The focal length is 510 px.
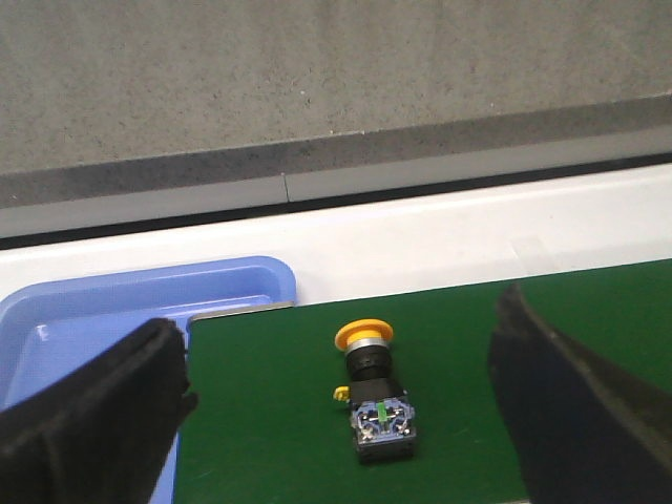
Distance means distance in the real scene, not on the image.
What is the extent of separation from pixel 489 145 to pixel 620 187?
0.504 ft

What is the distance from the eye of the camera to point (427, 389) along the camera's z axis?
1.066 ft

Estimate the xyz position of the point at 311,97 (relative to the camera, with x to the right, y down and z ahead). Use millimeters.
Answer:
(-27, -137, 537)

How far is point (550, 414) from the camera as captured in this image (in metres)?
0.085

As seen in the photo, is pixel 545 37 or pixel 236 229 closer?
pixel 236 229

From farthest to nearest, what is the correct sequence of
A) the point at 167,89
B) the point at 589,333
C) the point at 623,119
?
the point at 167,89
the point at 623,119
the point at 589,333

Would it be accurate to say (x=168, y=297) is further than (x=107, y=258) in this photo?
No

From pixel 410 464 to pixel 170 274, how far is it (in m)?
0.261

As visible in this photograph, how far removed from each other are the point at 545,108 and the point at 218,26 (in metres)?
0.421

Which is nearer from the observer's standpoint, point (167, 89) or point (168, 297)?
point (168, 297)

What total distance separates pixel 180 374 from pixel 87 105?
527 mm

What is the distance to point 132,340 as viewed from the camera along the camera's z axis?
0.094 meters

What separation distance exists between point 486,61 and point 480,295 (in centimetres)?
30.4

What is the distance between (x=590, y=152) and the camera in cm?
54.0

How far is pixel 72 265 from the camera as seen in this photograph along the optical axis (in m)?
0.509

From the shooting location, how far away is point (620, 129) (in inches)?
20.38

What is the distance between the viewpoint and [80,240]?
0.534 meters

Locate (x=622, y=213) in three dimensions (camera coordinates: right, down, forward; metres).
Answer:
(0.284, -0.015, 0.517)

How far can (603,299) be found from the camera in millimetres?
360

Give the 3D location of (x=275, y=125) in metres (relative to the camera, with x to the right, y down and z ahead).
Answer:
(-0.060, -0.101, 0.502)

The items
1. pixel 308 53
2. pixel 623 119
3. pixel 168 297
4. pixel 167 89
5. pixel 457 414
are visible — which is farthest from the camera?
pixel 308 53

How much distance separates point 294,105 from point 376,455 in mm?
352

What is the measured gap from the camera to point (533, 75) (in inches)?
21.02
